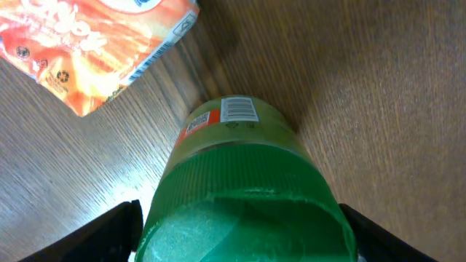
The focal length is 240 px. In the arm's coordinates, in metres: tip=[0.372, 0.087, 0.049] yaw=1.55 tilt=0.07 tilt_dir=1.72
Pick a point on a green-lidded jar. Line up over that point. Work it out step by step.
Green-lidded jar: at (245, 207)
Spot straight below the gripper: (224, 147)
Error right in the picture ≈ 0.003 m
Error up in the picture ≈ 0.023 m, ignoring height (the point only appears below the landing spot because of the viewpoint)
Picture right, in the arm's axes = (cos(yaw), sin(yaw)) = (cos(1.55), sin(1.55)) = (0.021, 1.000)
Picture up, in the arm's axes = (-sin(yaw), cos(yaw)) = (-1.000, 0.021)
Move = error right × picture right + error up × picture up = 0.003 × (0.021, 1.000) + 0.023 × (-1.000, 0.021) = (-0.023, 0.003) m
New position = tip + move = (0.372, 0.087) + (-0.023, 0.003) = (0.349, 0.090) m
Distance to move = √((-0.023)² + 0.003²) = 0.023 m
Lined up to begin with (within 0.02 m)? 0.023 ≥ 0.02, so no
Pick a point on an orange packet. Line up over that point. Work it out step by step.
Orange packet: at (84, 44)
Spot straight below the gripper: (224, 147)
Error right in the picture ≈ -0.058 m
Error up in the picture ≈ 0.063 m
Picture right, in the arm's axes = (cos(yaw), sin(yaw)) = (cos(1.55), sin(1.55)) = (0.021, 1.000)
Picture up, in the arm's axes = (-sin(yaw), cos(yaw)) = (-1.000, 0.021)
Move = error right × picture right + error up × picture up = -0.058 × (0.021, 1.000) + 0.063 × (-1.000, 0.021) = (-0.064, -0.057) m
New position = tip + move = (0.372, 0.087) + (-0.064, -0.057) = (0.308, 0.030) m
Distance to move = √((-0.064)² + (-0.057)²) = 0.086 m
Lined up to begin with (within 0.02 m)? 0.086 ≥ 0.02, so no
